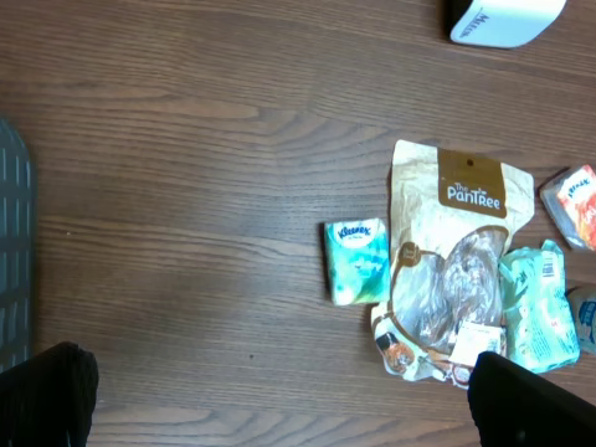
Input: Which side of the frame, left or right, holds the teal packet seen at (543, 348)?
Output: right
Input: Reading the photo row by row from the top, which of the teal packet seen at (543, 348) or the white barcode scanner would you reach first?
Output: the white barcode scanner
